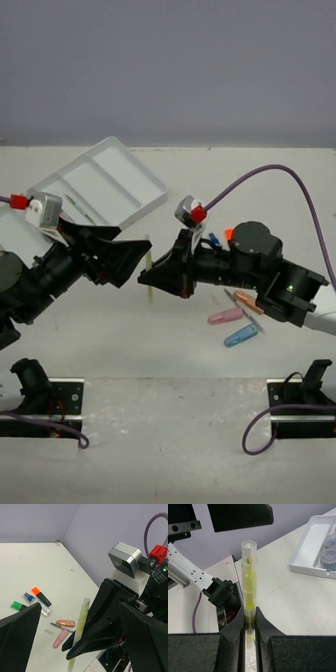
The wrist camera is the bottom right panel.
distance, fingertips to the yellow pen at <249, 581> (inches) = 2.3
